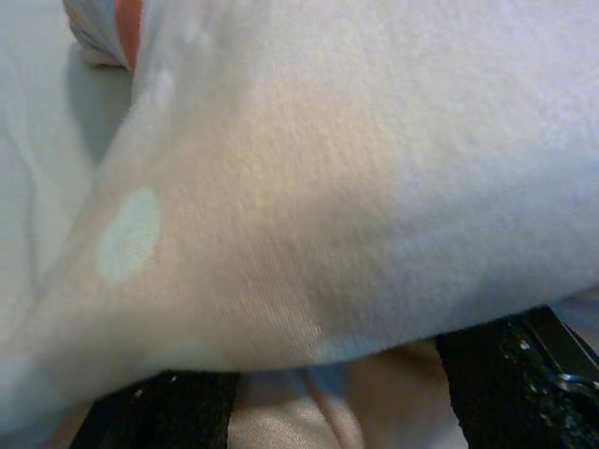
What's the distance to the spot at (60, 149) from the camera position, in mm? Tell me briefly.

The estimated depth of the spot at (60, 149) from the camera is 339 mm.

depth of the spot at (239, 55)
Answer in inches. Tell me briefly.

Looking through the camera, the spot at (239, 55) is about 2.6 in away.

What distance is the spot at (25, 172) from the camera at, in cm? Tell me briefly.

From where the picture was taken, the spot at (25, 172) is about 33.0 cm away.

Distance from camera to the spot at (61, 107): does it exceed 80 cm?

no

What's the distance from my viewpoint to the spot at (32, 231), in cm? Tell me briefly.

In this image, the depth of the spot at (32, 231) is roughly 29.2 cm.

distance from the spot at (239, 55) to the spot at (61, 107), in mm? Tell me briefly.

Going straight from the spot at (239, 55) to the spot at (61, 107) covers 387 mm.

